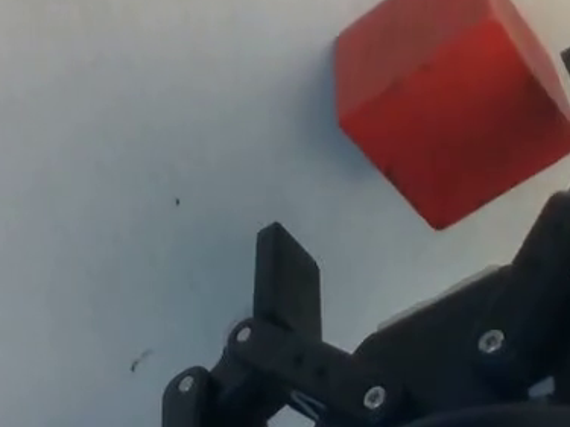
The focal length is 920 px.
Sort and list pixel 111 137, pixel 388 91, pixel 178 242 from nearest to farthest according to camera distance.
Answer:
pixel 388 91 < pixel 111 137 < pixel 178 242

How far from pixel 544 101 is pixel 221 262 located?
0.143m

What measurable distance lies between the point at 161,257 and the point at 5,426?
0.122 meters

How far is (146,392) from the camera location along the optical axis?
0.382 metres

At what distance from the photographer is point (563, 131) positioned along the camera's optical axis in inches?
9.58

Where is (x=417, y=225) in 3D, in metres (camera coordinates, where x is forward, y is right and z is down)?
(0.326, 0.047, 0.004)

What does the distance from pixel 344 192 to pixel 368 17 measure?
6.6cm

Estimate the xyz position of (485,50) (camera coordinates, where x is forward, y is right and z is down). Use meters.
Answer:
(0.228, 0.049, -0.039)

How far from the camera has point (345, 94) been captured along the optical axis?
251 millimetres

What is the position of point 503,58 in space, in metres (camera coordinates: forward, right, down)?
(0.229, 0.054, -0.038)

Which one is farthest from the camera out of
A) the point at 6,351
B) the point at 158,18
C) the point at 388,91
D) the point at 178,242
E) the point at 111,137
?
the point at 6,351

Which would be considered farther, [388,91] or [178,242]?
[178,242]

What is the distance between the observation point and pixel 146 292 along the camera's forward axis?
1.145 feet

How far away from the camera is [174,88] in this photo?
11.69 inches

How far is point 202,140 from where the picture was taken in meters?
0.308

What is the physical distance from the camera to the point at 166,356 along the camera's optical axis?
369mm

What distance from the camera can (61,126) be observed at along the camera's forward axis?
30.7 cm

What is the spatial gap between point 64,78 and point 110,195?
45 mm

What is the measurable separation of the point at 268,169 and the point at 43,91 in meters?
0.075

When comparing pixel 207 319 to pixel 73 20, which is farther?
pixel 207 319

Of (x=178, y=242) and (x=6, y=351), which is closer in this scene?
(x=178, y=242)

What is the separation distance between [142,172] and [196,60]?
0.047 m

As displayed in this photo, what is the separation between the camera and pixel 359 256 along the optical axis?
0.335 m
